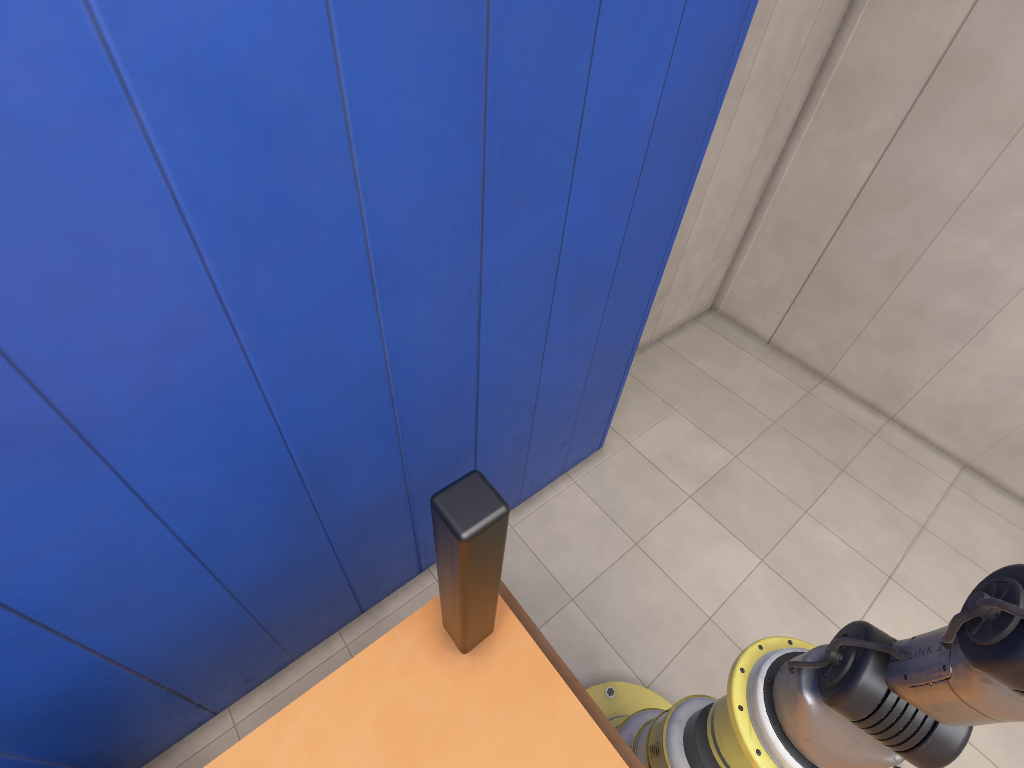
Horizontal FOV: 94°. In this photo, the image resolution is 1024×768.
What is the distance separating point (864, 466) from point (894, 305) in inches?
25.70

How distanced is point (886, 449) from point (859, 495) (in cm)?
32.3

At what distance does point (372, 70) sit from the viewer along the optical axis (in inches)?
21.47

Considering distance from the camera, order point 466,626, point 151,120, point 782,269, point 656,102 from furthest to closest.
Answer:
1. point 782,269
2. point 656,102
3. point 466,626
4. point 151,120

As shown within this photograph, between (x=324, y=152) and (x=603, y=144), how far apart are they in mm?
507

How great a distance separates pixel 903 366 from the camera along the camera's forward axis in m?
1.983

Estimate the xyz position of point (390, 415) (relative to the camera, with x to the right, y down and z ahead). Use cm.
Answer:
(-23.7, 6.2, 94.0)

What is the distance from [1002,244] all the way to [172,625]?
8.360 ft

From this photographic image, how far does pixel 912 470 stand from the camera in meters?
1.926

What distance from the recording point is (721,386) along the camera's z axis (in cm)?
218.0

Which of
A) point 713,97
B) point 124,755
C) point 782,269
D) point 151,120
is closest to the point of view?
point 151,120

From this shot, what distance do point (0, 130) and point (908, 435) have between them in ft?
8.925

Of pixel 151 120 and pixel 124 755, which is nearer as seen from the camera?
pixel 151 120

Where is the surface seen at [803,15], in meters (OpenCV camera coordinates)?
(0.922, -1.165, 1.522)

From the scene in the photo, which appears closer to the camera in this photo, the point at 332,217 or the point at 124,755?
the point at 332,217

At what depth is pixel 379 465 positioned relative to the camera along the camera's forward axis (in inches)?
40.05

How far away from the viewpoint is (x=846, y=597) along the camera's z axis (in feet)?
5.089

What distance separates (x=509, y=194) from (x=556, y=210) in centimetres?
12.9

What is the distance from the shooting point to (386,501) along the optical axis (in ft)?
3.681

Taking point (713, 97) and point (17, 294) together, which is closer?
point (17, 294)

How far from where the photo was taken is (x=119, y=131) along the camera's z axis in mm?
441

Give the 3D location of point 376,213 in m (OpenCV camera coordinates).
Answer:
(-0.185, -0.233, 0.657)

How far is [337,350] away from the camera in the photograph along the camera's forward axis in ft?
2.487
